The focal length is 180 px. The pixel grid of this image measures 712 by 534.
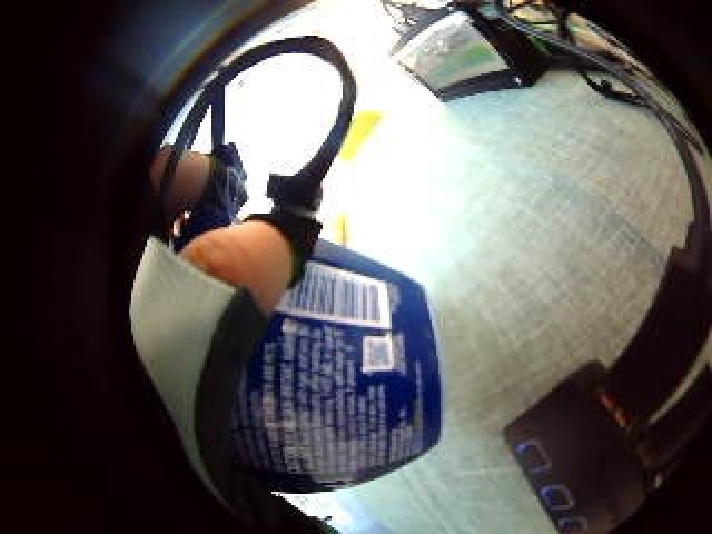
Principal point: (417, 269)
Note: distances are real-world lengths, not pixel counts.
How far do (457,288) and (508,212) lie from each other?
0.05 meters

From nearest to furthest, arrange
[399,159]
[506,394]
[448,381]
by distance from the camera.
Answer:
[506,394], [448,381], [399,159]

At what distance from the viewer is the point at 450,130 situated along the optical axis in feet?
0.48

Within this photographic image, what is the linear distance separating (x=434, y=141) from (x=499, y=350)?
7.74 inches

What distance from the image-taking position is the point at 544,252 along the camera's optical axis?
0.239ft

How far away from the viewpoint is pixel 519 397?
62mm

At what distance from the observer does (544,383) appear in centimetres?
5.6

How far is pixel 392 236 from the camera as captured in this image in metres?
0.17

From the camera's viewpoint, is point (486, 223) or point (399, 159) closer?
point (486, 223)

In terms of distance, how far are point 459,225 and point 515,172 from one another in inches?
1.99

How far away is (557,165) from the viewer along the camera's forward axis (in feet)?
0.23

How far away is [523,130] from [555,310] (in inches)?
4.69

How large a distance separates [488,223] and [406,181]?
122 millimetres

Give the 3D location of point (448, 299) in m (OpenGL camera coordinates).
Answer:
(0.019, -0.018, -0.109)

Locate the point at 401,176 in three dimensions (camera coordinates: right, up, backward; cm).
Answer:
(-1.9, 10.8, -19.6)

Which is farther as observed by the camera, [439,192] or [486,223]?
[439,192]

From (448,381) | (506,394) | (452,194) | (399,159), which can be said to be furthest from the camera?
(399,159)

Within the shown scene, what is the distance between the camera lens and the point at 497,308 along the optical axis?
0.278 feet

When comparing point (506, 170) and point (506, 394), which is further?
point (506, 170)

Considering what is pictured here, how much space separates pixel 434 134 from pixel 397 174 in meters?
0.07

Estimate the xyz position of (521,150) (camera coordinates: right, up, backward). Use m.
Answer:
(0.067, 0.077, -0.088)

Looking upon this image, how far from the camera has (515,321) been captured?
7.6cm

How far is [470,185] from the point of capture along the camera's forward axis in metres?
0.12
